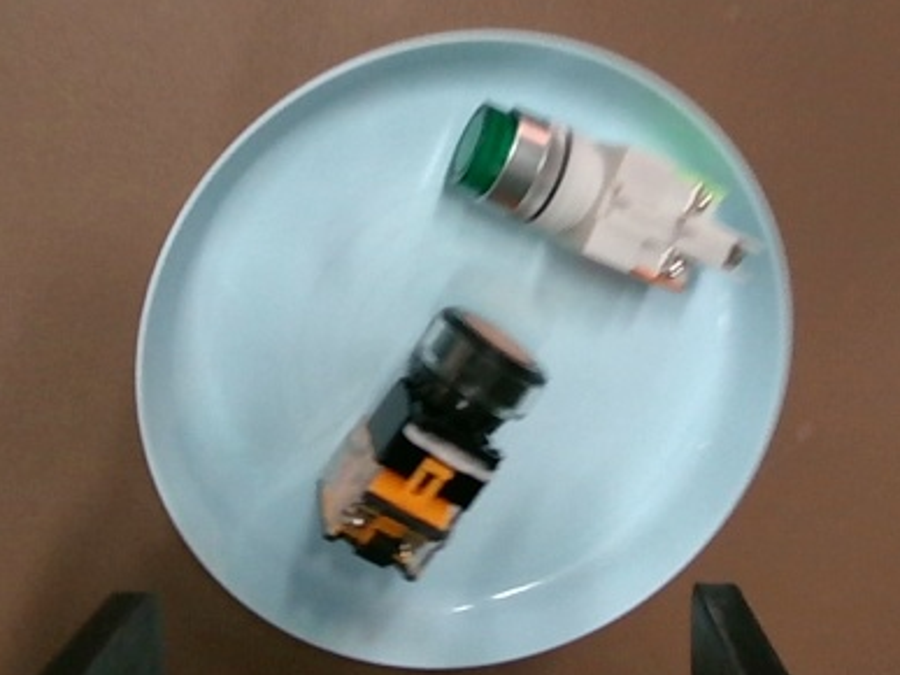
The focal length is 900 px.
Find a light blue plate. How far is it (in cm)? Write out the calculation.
Location: (252, 327)
Edges: (138, 351), (791, 351)
Apparent span = 791 - 138 = 653 px
Physical span ≈ 18.6 cm
Distance = focal length · physical span / apparent span = 900 · 18.6 / 653 = 25.6 cm
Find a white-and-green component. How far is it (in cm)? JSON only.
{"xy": [598, 192], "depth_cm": 23.2}
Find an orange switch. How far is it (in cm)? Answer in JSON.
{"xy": [433, 450], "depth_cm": 23.1}
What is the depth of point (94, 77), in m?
0.23
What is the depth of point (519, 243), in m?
0.26
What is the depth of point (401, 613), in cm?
27.2
